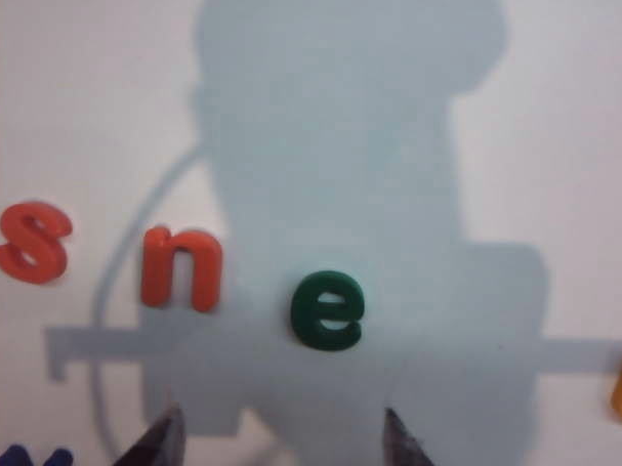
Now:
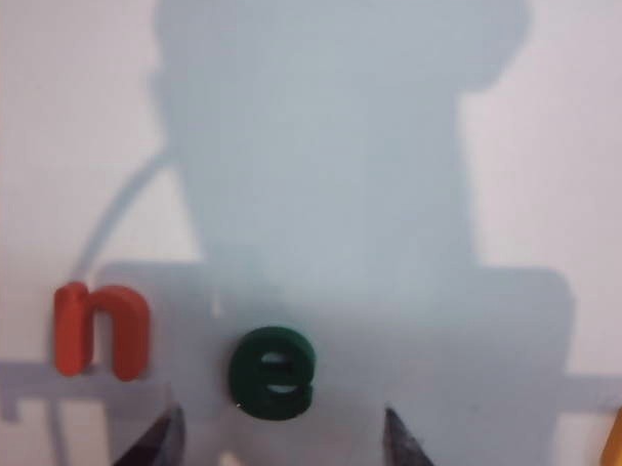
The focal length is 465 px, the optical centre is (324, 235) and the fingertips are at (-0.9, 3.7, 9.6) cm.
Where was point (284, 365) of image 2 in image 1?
[337, 304]
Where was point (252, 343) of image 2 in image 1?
[311, 283]
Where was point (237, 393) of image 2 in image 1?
[296, 326]
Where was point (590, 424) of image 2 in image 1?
[600, 369]
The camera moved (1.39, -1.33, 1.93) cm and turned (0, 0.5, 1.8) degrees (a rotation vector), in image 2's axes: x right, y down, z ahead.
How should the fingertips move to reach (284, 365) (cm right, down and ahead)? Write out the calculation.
Match in image 1: (337, 304)
Lens distortion: small
Corrected for the turn = (337, 304) rotated by (0, -0.5, -1.8) degrees = (335, 304)
Parallax in y = 304 - 365 = -61 px
Pixels from centre = 304 - 235 = 69 px
Depth = (focal length * move down - pixels from centre * move ahead) / parallax = (465 * (-1.33) - 69 * 1.93) / (-61) = (-618.45 - 133.17) / (-61) = -751.62 / (-61) = 12.3 cm
Right of the camera = (x - centre x) * depth / focal length = (284 - 324) * 12.3 / 465 = -1.1 cm
Down from the camera = (y - centre y) * depth / focal length = (365 - 235) * 12.3 / 465 = 3.4 cm
Offset = (right, down, depth) - fingertips = (-1.1, 3.4, 12.3) - (-0.9, 3.7, 9.6) = (-0.2, -0.3, 2.7) cm
Would closing now pinch that exact spot? no
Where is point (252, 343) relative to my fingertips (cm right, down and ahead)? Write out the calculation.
Match in image 1: (311, 283)
Lens distortion: small
Corrected for the turn = (311, 283) rotated by (0, -0.5, -1.8) degrees = (308, 283)
Parallax in y = 283 - 343 = -60 px
Pixels from centre = 283 - 235 = 48 px
Depth = (focal length * move down - pixels from centre * move ahead) / parallax = (465 * (-1.33) - 48 * 1.93) / (-60) = (-618.45 - 92.64) / (-60) = -711.09 / (-60) = 11.9 cm
Right of the camera = (x - centre x) * depth / focal length = (252 - 324) * 11.9 / 465 = -1.8 cm
Down from the camera = (y - centre y) * depth / focal length = (343 - 235) * 11.9 / 465 = 2.8 cm
Offset = (right, down, depth) - fingertips = (-1.8, 2.8, 11.9) - (-0.9, 3.7, 9.6) = (-0.9, -0.9, 2.3) cm
Would closing now pinch that exact spot? no
